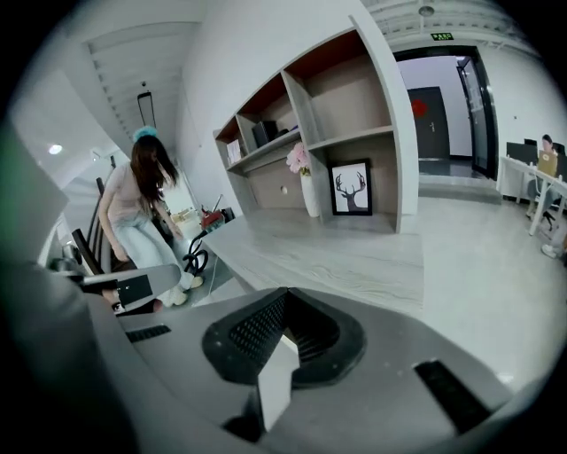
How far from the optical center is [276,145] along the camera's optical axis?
0.520m

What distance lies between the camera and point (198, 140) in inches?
54.69

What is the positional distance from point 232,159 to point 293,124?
44.8cm

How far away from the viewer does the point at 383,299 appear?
189mm

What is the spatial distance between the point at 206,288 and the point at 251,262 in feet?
3.059

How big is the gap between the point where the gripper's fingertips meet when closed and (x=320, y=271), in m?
0.217

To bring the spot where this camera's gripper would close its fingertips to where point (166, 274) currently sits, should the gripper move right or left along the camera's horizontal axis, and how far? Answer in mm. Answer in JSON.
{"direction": "left", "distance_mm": 125}

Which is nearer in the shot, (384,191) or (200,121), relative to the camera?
(384,191)

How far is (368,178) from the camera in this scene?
40.6cm

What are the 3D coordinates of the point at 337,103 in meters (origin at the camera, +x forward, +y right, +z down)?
(0.345, 0.165, -0.404)

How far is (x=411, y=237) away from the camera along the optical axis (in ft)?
0.934

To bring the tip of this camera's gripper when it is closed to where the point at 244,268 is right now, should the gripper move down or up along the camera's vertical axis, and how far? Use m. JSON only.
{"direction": "down", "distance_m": 0.085}

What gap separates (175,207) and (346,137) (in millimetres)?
5200

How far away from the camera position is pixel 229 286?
1002 millimetres

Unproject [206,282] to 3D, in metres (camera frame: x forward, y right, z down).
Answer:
(1.060, -0.745, 0.542)

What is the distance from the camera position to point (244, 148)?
2.501 feet

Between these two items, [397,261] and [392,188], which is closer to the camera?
[397,261]

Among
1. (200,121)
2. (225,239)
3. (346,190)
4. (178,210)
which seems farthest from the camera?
(178,210)

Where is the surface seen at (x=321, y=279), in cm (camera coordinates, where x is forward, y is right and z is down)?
(27.7, 7.3, 12.4)

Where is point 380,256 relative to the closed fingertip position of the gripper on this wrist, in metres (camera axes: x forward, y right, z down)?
(0.168, 0.225, 0.026)

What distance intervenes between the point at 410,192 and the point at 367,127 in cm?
25.4

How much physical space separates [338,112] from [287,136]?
198 mm

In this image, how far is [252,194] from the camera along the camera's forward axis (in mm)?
936

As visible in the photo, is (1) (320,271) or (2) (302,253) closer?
(1) (320,271)

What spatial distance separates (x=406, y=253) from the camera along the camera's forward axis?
252mm

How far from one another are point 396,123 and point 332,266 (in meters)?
0.361

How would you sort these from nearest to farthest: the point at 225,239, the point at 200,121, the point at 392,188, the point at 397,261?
the point at 397,261 < the point at 392,188 < the point at 225,239 < the point at 200,121
